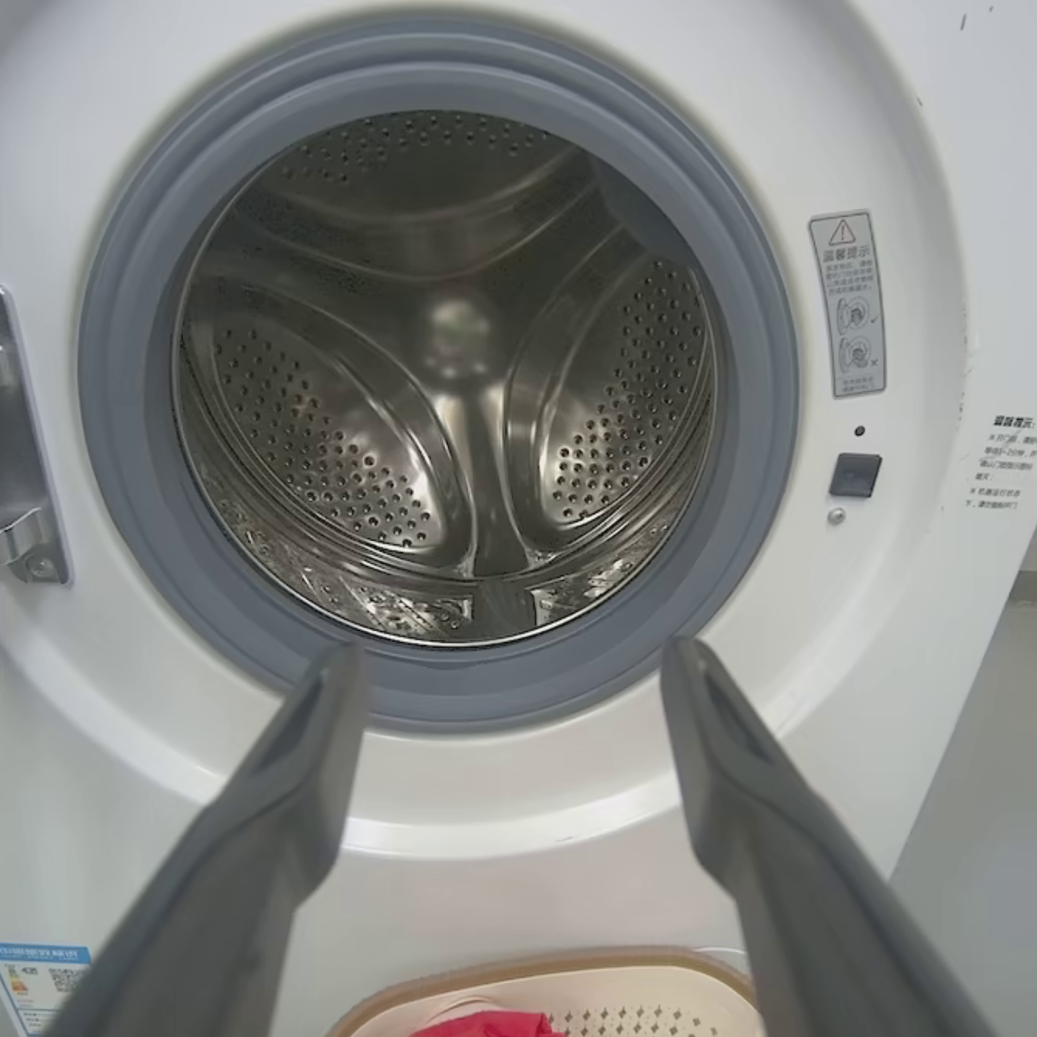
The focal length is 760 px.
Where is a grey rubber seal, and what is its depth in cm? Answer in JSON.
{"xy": [365, 68], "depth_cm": 29.6}
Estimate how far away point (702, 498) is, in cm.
40.4
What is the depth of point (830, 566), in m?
0.414
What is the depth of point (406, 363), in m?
0.715
